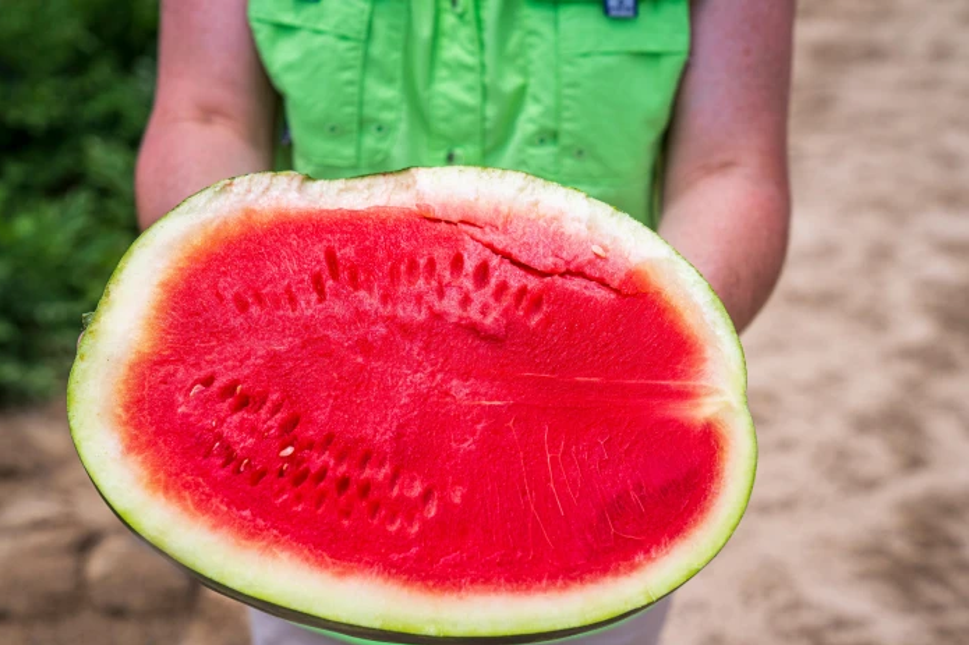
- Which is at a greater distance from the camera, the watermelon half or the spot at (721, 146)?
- It would be the spot at (721, 146).
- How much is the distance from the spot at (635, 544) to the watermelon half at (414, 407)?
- Somewhere around 5.1 inches.
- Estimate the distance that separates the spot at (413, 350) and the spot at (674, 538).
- Roughly 6.4 inches.
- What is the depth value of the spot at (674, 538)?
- 27.6 inches from the camera.
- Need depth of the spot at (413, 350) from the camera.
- Its depth is about 28.6 inches.
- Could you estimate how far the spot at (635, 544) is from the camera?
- Roughly 27.6 inches from the viewpoint.
